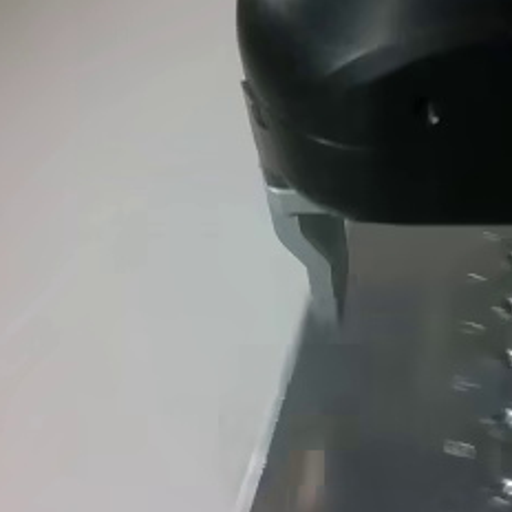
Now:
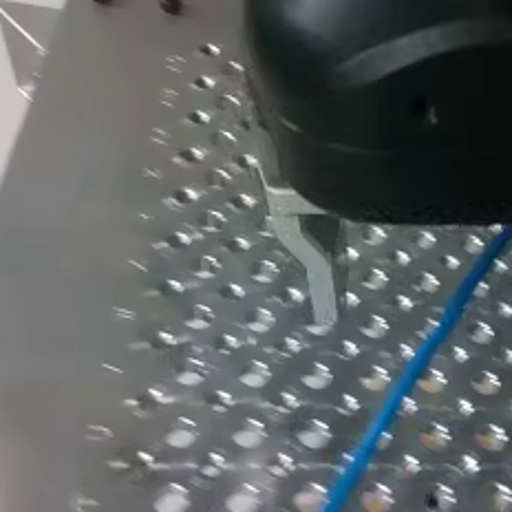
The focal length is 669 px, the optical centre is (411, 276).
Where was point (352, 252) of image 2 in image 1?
out of view
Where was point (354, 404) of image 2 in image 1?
out of view
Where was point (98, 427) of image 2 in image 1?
[465, 322]
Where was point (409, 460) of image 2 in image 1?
out of view
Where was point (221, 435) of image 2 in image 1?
out of view
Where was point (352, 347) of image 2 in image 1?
out of view
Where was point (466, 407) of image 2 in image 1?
out of view
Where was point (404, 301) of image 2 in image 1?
out of view
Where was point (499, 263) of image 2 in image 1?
out of view
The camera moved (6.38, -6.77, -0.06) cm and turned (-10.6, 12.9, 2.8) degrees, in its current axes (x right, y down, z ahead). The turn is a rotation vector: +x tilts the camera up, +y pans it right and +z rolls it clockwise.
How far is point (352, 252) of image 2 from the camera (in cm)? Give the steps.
In image 1: out of view, so can't triangulate
Depth ≈ 25.2 cm
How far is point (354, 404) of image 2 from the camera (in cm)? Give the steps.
In image 1: out of view, so can't triangulate
Depth ≈ 22.2 cm
